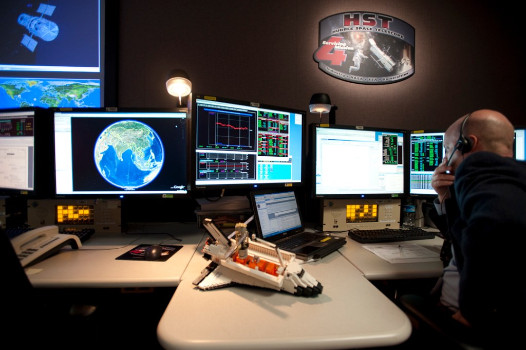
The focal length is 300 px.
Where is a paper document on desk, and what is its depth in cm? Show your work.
Location: (404, 253)
Edges: (362, 245), (439, 257)
Size in the image = √((439 − 362)² + (257 − 245)²) = 78 px
Actual size ≈ 31.1 cm
Distance = focal length × actual size / size in the image = 300 × 31.1 / 78 = 119.6 cm
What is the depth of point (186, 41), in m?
1.685
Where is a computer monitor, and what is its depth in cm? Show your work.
Location: (121, 152)
Edges: (55, 152), (186, 152)
Size in the image = 186 − 55 = 131 px
Actual size ≈ 59.7 cm
Distance = focal length × actual size / size in the image = 300 × 59.7 / 131 = 136.7 cm
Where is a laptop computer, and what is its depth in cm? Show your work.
Location: (289, 225)
Edges: (250, 196), (327, 254)
Size in the image = √((327 − 250)² + (254 − 196)²) = 96 px
Actual size ≈ 40.5 cm
Distance = focal length × actual size / size in the image = 300 × 40.5 / 96 = 126.6 cm
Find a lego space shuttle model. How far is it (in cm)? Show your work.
Location: (252, 264)
Edges: (202, 249), (321, 285)
Size in the image = √((321 − 202)² + (285 − 249)²) = 124 px
Actual size ≈ 37.6 cm
Distance = focal length × actual size / size in the image = 300 × 37.6 / 124 = 91.0 cm
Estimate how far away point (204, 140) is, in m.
1.223
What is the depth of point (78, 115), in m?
1.333
